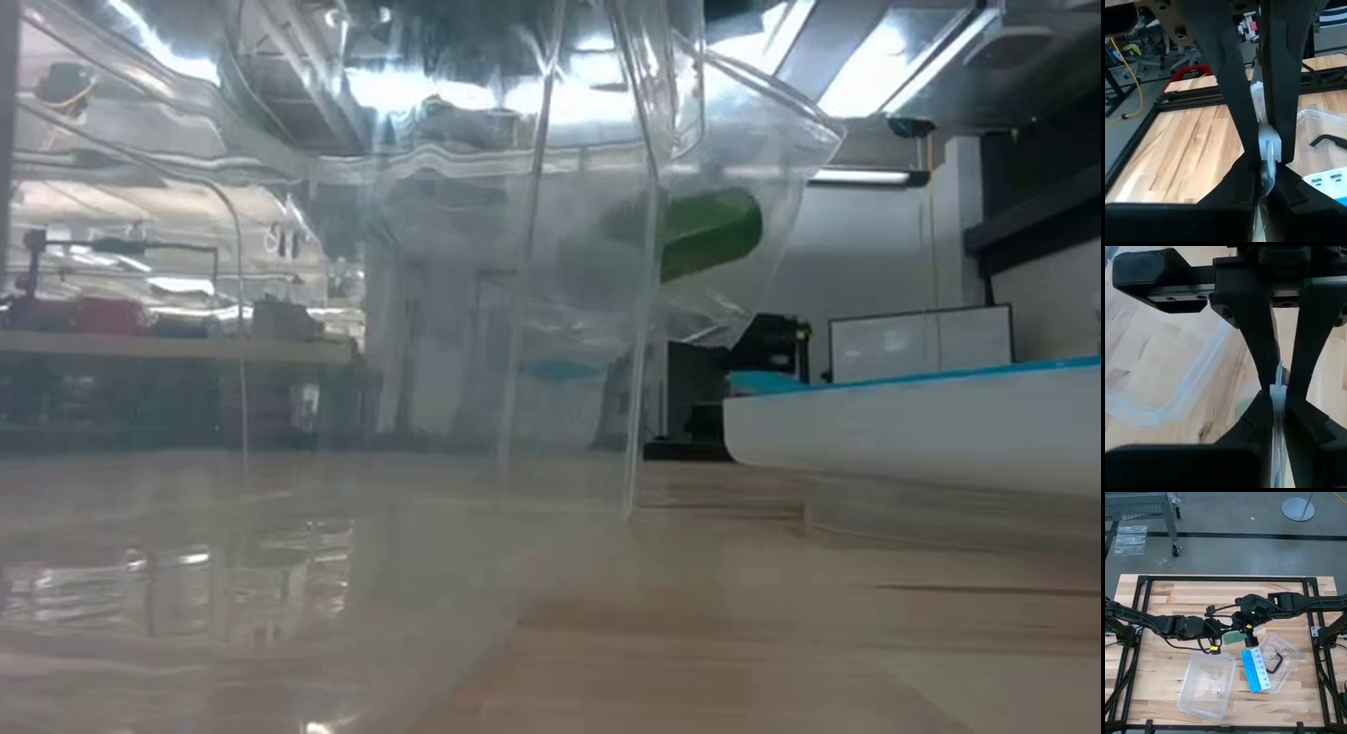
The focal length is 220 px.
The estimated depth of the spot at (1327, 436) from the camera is 5.9 cm.
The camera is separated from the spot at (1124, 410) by 36.1 cm.
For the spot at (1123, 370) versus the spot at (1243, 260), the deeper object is the spot at (1123, 370).
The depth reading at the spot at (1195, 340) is 40.2 cm.
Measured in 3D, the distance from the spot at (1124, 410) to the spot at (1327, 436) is 35.7 cm.
